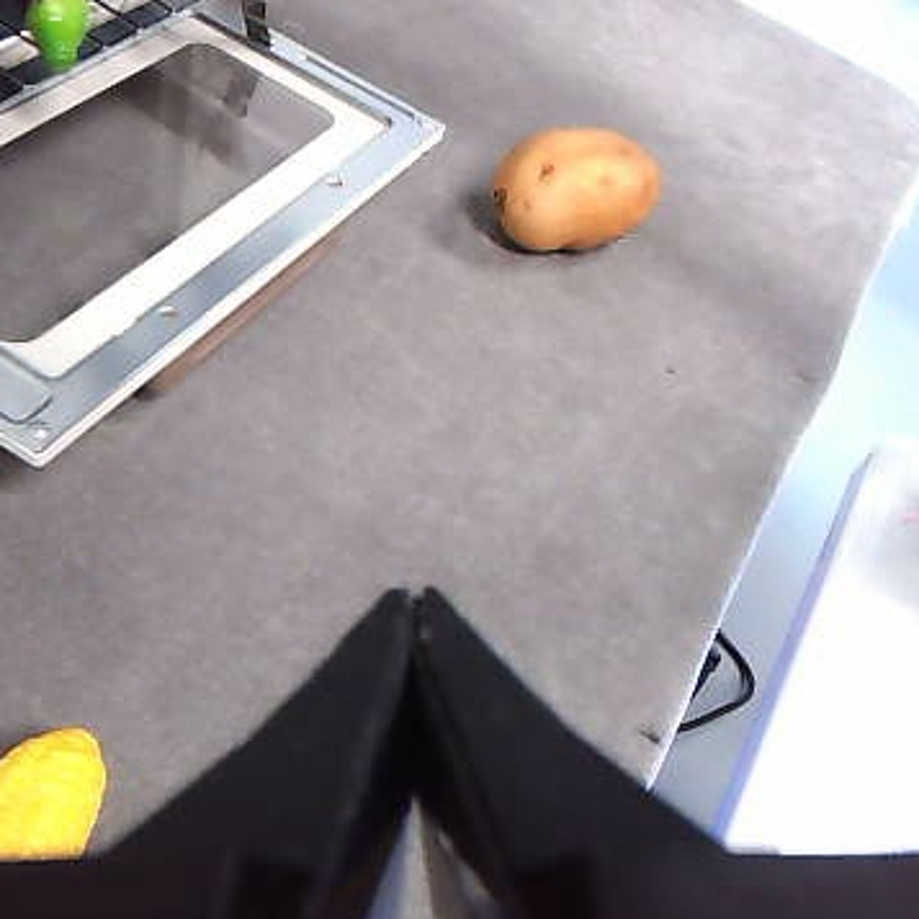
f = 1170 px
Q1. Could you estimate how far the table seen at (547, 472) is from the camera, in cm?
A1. Approximately 51.5 centimetres.

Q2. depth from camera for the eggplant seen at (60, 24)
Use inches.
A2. Estimated at 20.1 inches.

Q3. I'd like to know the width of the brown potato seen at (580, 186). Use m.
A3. About 0.063 metres.

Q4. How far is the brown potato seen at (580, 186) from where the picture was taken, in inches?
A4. Close to 22.9 inches.

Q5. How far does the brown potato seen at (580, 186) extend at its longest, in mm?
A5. That's around 89 millimetres.

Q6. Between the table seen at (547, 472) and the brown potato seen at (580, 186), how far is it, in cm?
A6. approx 15.6 centimetres

